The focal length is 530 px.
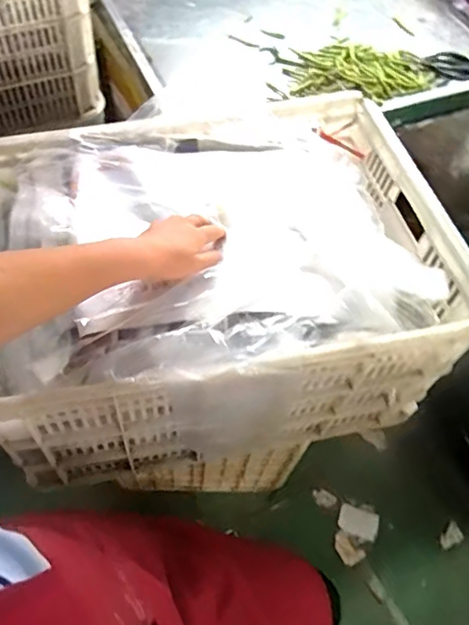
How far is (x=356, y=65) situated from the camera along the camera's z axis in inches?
38.10

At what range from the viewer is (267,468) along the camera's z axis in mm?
1216

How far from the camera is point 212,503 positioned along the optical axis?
4.636 ft

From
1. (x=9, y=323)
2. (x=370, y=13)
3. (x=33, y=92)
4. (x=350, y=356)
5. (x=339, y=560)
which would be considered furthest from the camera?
(x=339, y=560)

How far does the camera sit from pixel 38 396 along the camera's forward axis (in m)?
0.525

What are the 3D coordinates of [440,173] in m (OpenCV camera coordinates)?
(0.548, -0.379, 1.467)

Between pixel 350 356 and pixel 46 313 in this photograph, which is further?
pixel 350 356

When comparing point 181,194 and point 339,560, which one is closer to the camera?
point 181,194

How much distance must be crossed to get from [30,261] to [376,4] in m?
1.050

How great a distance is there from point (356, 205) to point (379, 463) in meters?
0.930

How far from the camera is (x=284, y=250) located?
666 mm

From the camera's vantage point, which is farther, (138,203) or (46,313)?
(138,203)

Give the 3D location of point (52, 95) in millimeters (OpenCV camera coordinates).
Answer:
(-342, -407, 945)

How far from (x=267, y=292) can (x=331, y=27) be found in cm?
74.5

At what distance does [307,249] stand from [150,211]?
21.0 centimetres

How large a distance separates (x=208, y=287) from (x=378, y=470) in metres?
1.063

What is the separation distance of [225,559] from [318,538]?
0.864 meters

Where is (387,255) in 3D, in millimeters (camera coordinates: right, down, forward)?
(195, -76, 705)

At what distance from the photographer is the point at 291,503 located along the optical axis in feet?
4.634

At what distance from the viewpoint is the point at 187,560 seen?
0.580 metres

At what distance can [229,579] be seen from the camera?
0.577 m

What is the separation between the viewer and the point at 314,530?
54.55 inches

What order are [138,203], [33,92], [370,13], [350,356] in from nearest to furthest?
1. [350,356]
2. [138,203]
3. [33,92]
4. [370,13]
